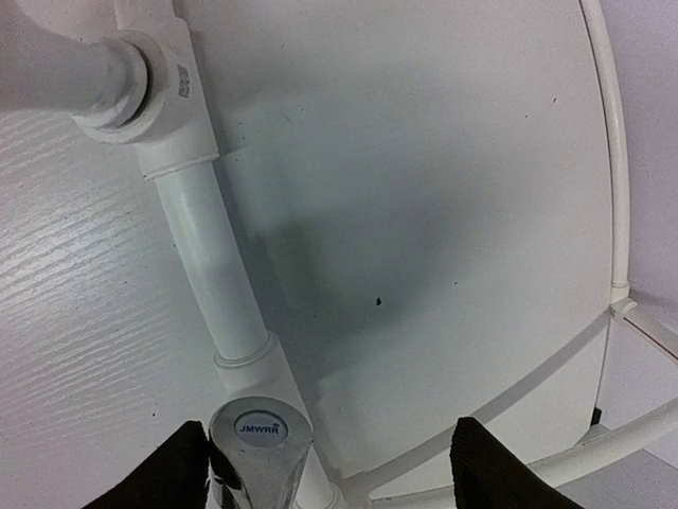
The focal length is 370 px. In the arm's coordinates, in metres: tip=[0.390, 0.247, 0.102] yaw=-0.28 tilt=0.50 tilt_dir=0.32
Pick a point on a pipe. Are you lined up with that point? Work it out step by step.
Pipe: at (622, 255)
Spot straight below the gripper: (267, 340)
Offset right in the image ≈ 0.399 m
Offset up in the image ≈ 0.005 m
Image right, in the arm's axes = (cos(yaw), sin(yaw)) = (cos(-0.28), sin(-0.28)) = (0.961, -0.276)
Image up, in the arm's axes = (-sin(yaw), cos(yaw)) = (0.276, 0.961)
Move = offset right × image right + offset up × image up = 0.399 × (0.961, -0.276) + 0.005 × (0.276, 0.961) = (0.385, -0.105) m
Goal = tip + move = (0.390, 0.247) + (0.385, -0.105) = (0.775, 0.142) m
Distance to move = √(0.385² + (-0.105)²) = 0.399 m
Lined up (within 0.02 m)? 0.399 ≥ 0.02, so no
